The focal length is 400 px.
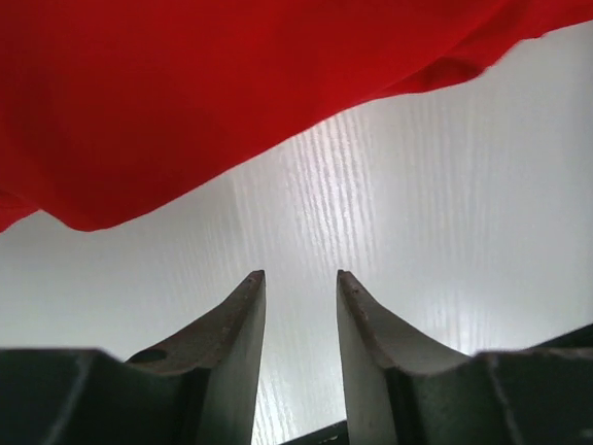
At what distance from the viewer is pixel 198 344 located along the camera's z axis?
8.2 centimetres

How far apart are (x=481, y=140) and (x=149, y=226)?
0.187m

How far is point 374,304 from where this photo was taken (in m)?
0.109

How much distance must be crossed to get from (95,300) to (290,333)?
0.342 ft

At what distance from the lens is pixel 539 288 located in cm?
28.2

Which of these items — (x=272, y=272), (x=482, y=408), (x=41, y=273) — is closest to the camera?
(x=482, y=408)

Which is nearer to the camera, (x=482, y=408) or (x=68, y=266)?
(x=482, y=408)

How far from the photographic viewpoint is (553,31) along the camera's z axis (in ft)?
0.733

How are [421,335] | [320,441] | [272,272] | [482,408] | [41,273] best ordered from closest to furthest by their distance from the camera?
[482,408], [421,335], [41,273], [272,272], [320,441]

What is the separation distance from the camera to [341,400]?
25.8 centimetres

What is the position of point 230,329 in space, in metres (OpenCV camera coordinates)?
(-0.015, 0.025, 0.092)

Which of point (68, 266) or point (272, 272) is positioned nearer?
point (68, 266)

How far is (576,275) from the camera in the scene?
28.8cm

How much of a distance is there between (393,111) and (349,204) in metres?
0.053

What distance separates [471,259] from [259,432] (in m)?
0.172

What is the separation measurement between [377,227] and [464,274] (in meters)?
0.076

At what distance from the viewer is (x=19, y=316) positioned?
0.185m

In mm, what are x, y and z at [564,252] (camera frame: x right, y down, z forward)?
(190, 21, 278)

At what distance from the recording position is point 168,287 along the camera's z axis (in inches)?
7.93

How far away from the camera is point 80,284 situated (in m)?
0.189

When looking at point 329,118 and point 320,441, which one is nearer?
point 329,118

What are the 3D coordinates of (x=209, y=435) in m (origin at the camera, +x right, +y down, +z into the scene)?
(-0.015, 0.038, 0.070)

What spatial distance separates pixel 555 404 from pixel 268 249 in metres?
0.184
